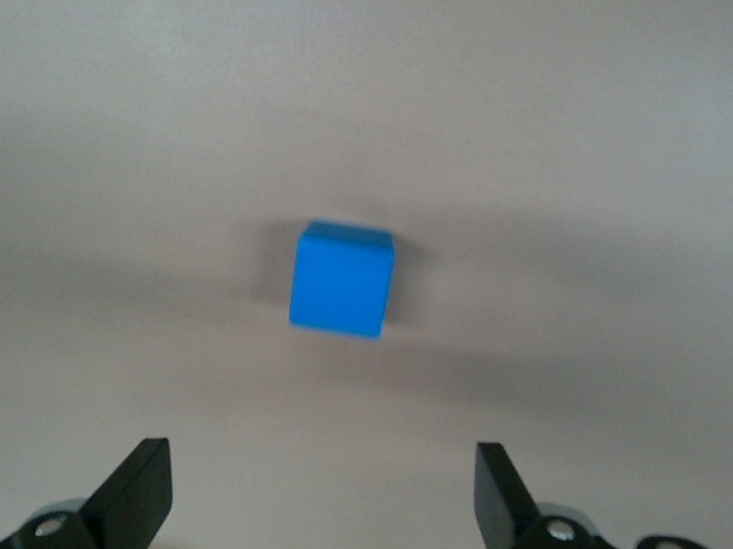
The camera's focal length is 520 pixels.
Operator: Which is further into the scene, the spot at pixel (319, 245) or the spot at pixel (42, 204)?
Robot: spot at pixel (42, 204)
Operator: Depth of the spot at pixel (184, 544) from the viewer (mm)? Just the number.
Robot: 381
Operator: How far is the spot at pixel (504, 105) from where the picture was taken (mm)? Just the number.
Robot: 286
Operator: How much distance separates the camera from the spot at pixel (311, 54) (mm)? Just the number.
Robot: 280
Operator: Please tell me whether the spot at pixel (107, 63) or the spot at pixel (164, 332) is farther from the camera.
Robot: spot at pixel (164, 332)
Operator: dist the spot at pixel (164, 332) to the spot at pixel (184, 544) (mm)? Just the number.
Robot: 169
